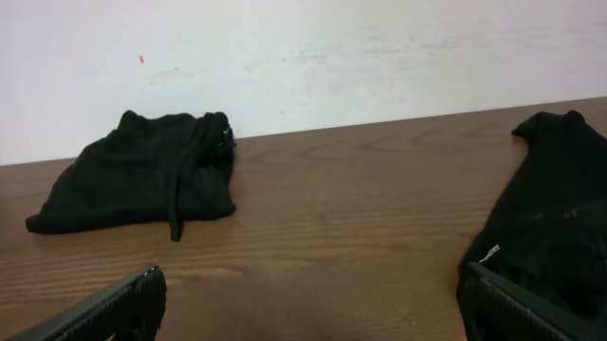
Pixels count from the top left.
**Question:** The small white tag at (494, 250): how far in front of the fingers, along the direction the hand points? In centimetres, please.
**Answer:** 17.7

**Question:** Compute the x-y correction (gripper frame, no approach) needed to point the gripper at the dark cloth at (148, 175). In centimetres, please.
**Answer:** left by 21.0 and down by 11.3

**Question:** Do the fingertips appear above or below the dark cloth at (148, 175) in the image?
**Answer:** below

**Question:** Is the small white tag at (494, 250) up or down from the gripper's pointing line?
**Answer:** down

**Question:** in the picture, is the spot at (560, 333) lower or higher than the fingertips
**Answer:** lower

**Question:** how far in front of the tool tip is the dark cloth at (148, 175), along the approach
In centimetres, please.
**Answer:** 29.3

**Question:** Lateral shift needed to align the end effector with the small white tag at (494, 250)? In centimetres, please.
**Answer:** right by 19.5

